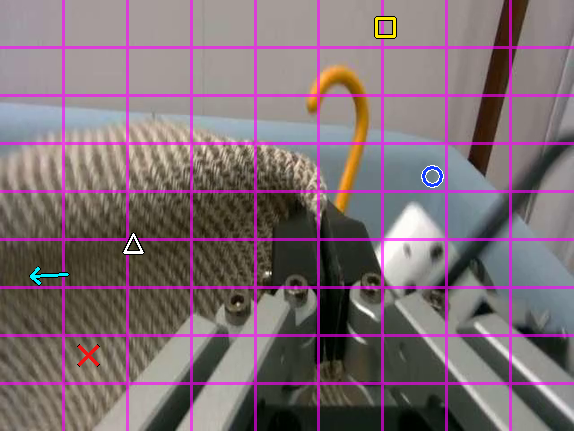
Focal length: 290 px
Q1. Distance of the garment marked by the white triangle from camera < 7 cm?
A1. no

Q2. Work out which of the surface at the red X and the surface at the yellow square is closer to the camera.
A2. the surface at the red X

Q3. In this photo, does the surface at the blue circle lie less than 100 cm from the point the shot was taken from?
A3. yes

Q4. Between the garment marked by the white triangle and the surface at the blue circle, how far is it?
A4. about 71.6 cm

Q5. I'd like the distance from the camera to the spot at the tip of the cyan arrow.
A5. about 15.1 cm

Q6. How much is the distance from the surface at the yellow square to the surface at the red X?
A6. about 80.5 cm

